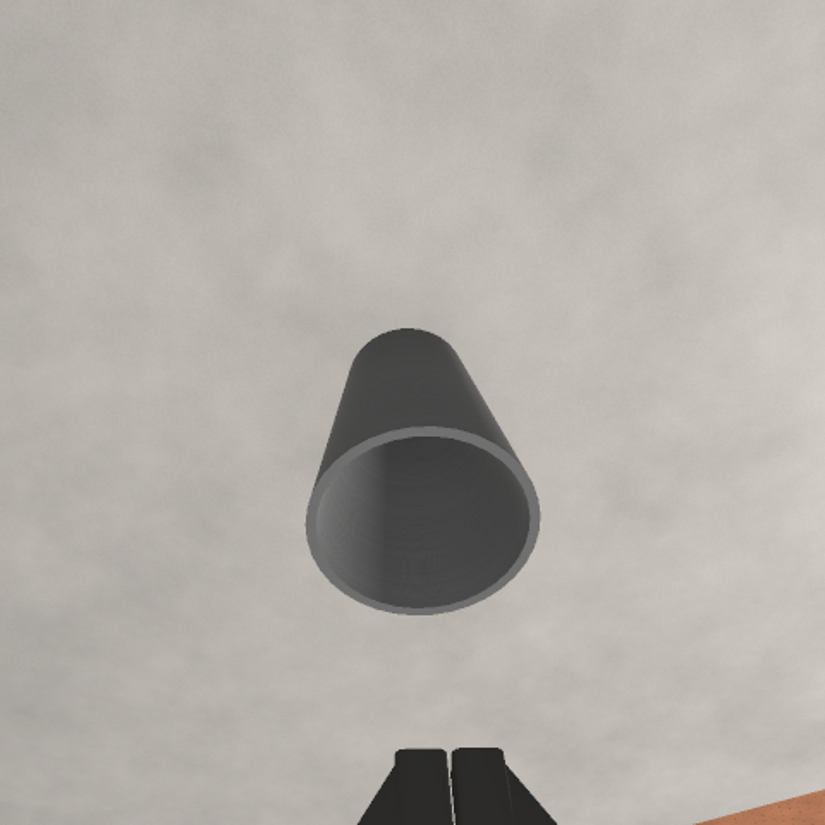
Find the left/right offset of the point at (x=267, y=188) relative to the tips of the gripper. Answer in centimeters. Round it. The side offset from the fingertips to the point at (x=267, y=188) works out to 5 centimetres to the left.
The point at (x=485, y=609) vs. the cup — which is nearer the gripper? Of the point at (x=485, y=609) and the cup, the one the claw is nearest to is the cup.
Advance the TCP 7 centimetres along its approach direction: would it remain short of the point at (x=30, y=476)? Yes
